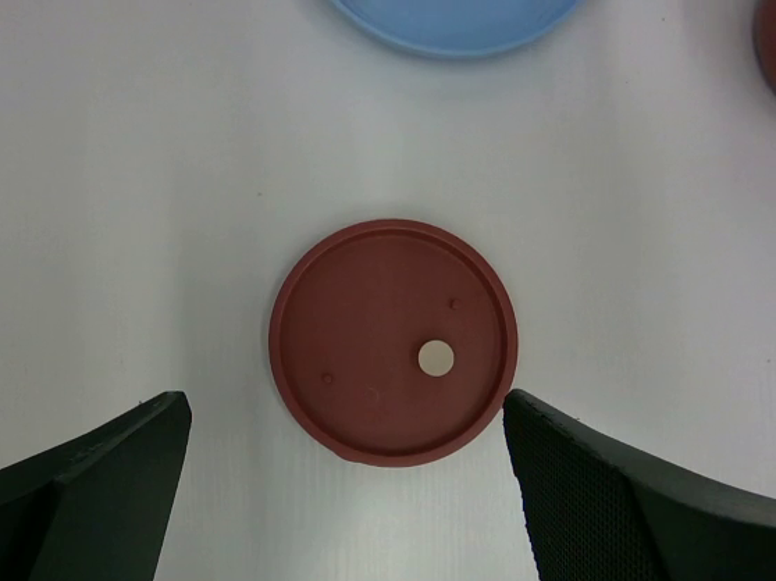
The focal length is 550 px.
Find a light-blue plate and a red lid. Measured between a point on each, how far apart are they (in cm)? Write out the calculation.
Light-blue plate: pixel (437, 28), depth ≈ 33.8 cm
Red lid: pixel (384, 288), depth ≈ 32.4 cm
Offset in the image plane ≈ 16.9 cm
Depth offset = 33.8 − 32.4 = 1.4 cm
Distance = √(offset in the image plane² + depth offset²) = √(16.9² + 1.4²) = 17.0 cm
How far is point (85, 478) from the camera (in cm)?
9.4
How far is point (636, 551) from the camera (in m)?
0.08
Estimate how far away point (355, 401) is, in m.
0.32
